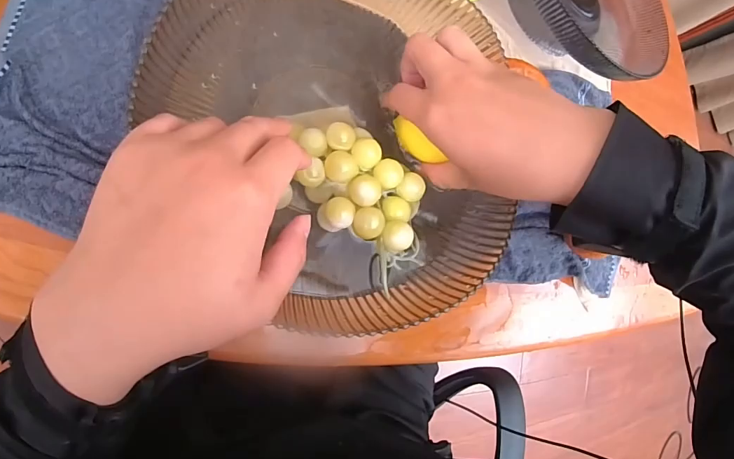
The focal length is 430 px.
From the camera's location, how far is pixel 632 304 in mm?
475

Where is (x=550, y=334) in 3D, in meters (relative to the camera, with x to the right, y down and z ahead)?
(0.189, 0.117, 0.417)

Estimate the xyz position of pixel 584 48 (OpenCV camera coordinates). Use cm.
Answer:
(20.3, -15.8, 33.7)

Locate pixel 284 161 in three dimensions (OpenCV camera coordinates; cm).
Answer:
(-4.1, -3.3, 21.0)

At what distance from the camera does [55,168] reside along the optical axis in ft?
0.76

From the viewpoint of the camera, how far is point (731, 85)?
5.066 feet

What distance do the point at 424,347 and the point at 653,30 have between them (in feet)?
1.48

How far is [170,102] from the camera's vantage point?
24.3 cm

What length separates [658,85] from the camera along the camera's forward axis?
0.56 m

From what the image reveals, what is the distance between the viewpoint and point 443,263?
300 mm

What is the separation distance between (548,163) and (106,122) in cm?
28.9

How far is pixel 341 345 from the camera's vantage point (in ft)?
1.07

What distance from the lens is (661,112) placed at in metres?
0.55

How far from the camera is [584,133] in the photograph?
0.686ft
